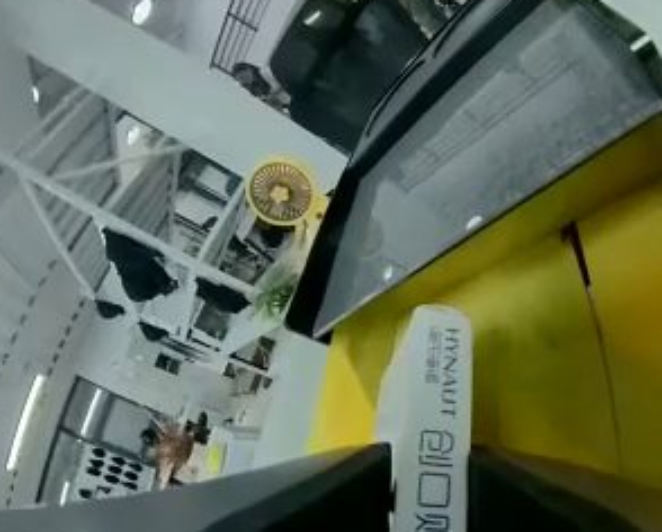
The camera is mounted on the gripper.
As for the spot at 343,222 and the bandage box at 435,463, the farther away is the spot at 343,222.
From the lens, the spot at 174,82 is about 1.344 m away.
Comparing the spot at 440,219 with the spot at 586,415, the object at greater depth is the spot at 440,219.
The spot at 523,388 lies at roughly 0.113 m from the camera.
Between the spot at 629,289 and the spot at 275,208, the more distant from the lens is the spot at 275,208.
